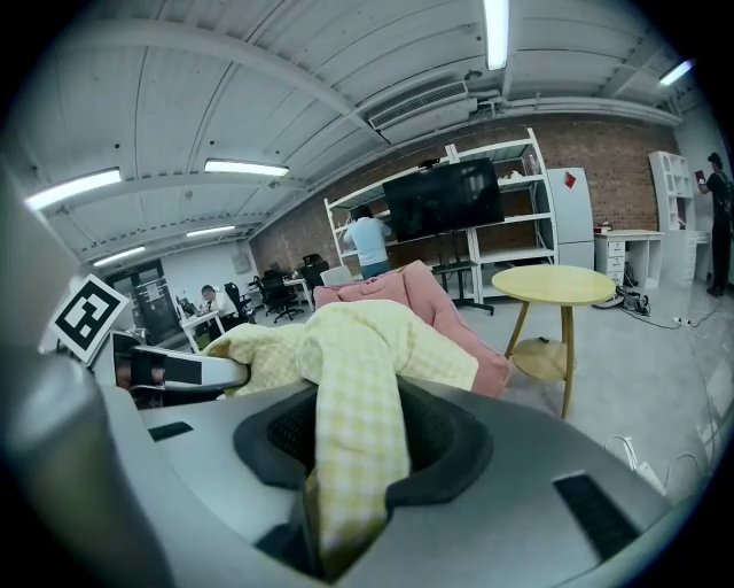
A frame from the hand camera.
Which is farther away in this picture, point (454,221) or point (299,187)? point (299,187)
Does point (328,161) fall at a range of less than 1 m from the camera? Return a boolean. false
How far is point (434,146) to point (403,198)? Report lengths in m. 1.40 m
Hey, which is nearer the camera, point (434,146) or point (205,262)? point (434,146)
In this picture, how far from the camera is point (365,254)? Report lengths in m. 2.14 m
Give me the range from the camera to point (403,198). Report lengths in m. 1.77 m
Please determine how far apart point (205,262) and point (328,161) are. Report lengths in m. 4.77 m
